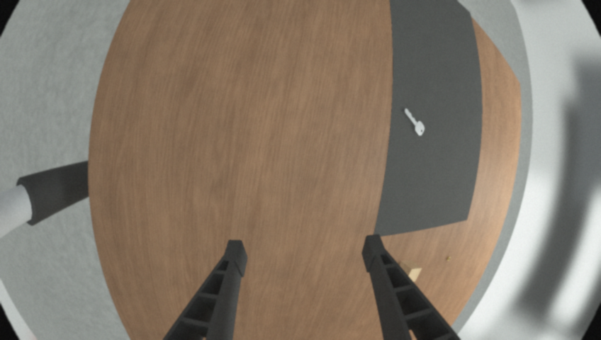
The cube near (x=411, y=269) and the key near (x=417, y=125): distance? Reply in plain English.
Roughly 241 mm.
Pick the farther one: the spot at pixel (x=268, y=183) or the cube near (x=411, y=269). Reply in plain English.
It's the cube near (x=411, y=269).
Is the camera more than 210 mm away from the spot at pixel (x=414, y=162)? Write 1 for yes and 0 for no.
1
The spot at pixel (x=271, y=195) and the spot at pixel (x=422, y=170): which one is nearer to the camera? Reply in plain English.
Should be the spot at pixel (x=271, y=195).
